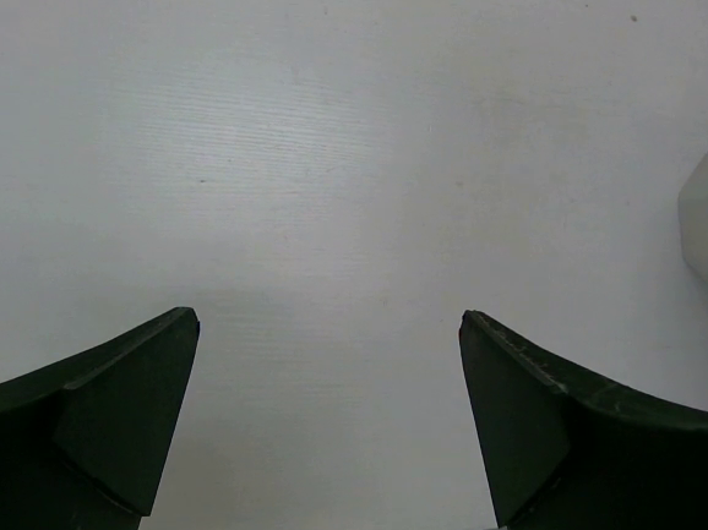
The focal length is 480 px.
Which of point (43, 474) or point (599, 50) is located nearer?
point (43, 474)

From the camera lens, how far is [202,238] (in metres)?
0.359

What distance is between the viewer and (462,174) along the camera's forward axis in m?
0.419

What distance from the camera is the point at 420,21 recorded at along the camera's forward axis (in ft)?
1.340

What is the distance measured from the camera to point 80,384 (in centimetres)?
8.6

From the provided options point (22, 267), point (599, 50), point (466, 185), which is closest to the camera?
point (22, 267)

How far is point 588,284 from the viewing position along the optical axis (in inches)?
17.91

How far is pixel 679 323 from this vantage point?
48.5 centimetres

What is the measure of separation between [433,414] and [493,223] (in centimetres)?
17.4

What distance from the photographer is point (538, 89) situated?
0.440 m

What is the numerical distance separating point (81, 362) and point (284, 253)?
280 millimetres

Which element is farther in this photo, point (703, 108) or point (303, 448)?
point (703, 108)

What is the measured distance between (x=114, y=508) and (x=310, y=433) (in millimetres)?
295

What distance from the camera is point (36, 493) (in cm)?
7.3

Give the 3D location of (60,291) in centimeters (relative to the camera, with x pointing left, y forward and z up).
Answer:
(20.7, 33.1, -1.9)

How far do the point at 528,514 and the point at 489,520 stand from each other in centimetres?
38.4

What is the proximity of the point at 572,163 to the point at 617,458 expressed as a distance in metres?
0.439

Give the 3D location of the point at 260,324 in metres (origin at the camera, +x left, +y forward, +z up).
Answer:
(0.072, 0.370, -0.046)

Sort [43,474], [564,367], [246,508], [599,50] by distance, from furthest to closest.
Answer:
[599,50], [246,508], [564,367], [43,474]

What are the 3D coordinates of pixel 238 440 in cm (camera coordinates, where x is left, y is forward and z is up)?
(8.9, 36.5, -13.4)

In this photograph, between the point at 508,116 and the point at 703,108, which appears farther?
the point at 703,108

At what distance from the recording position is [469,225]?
42.1 cm
